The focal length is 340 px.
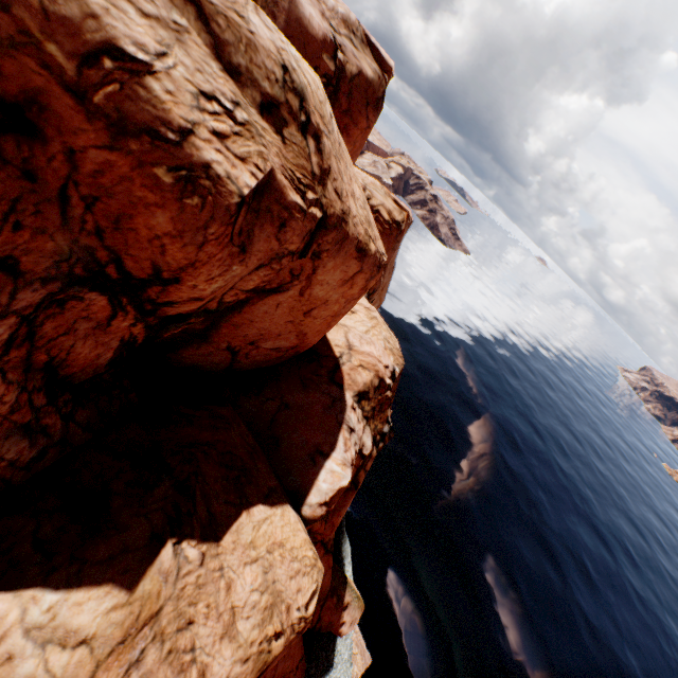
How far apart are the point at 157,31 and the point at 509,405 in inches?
3055

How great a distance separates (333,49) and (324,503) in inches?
834

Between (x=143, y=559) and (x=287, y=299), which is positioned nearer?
(x=143, y=559)

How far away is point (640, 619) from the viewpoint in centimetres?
5025

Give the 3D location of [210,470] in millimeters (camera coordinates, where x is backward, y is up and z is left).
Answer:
(-11336, -4410, 4304)

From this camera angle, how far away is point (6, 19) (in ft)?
18.0

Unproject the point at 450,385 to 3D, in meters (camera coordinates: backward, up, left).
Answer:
(-61.34, -8.34, -20.22)

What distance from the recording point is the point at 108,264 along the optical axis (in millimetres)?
7625

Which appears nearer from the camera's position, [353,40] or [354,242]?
[354,242]

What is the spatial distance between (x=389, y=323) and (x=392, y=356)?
38.3 m

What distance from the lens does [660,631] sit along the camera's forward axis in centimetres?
5122

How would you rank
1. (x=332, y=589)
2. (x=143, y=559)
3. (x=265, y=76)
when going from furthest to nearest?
(x=332, y=589)
(x=265, y=76)
(x=143, y=559)

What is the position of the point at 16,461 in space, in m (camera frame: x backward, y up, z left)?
(-7.68, -2.77, 7.30)

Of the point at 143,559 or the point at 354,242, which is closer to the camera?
the point at 143,559

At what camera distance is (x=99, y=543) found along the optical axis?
7773 millimetres

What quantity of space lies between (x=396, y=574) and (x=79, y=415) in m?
32.4

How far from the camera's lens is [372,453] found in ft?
70.0

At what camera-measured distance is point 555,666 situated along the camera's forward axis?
35.7m

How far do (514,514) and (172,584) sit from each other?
52438 millimetres

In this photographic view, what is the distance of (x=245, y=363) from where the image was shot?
17.1 meters

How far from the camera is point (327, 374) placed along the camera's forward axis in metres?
20.8

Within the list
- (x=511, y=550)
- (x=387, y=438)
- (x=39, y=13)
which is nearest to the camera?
(x=39, y=13)

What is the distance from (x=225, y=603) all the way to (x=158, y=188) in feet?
37.6
